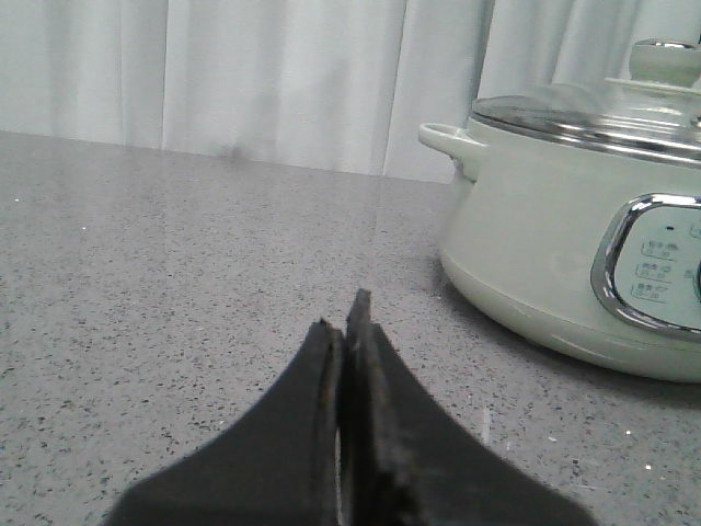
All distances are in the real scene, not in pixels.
The distance separating the spot at pixel (330,434) and the spot at pixel (85,132) is roughly 30.9 inches.
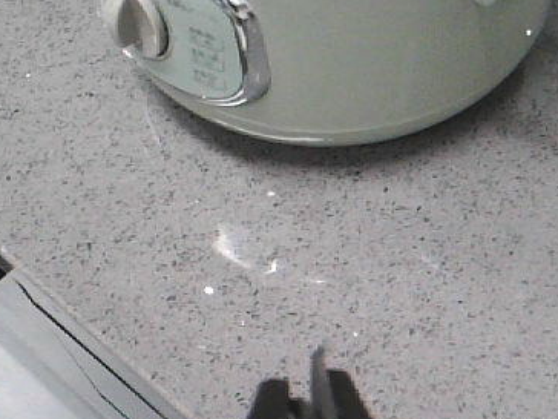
The distance separating the spot at pixel (305,290) and the spot at pixel (342,224) is roughly 1.6 inches.
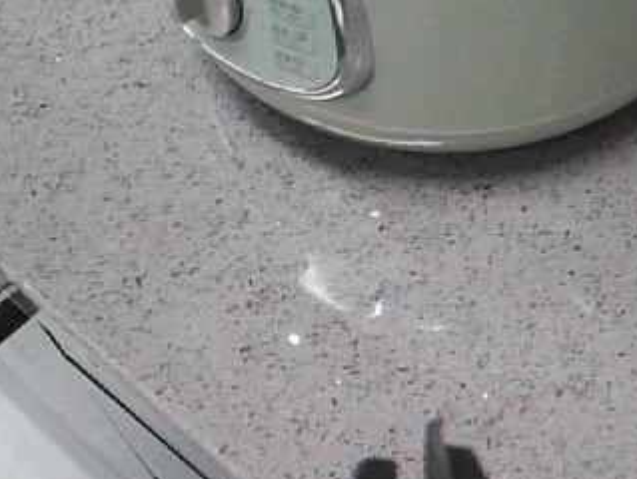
The distance separating the spot at pixel (422,350) and the spot at pixel (320,372) is roughly 1.5 inches.
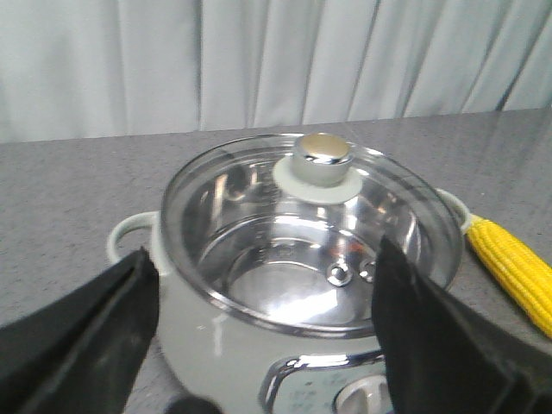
The distance separating the spot at pixel (298,101) and the spot at pixel (410,271) is roughly 26.9 inches.
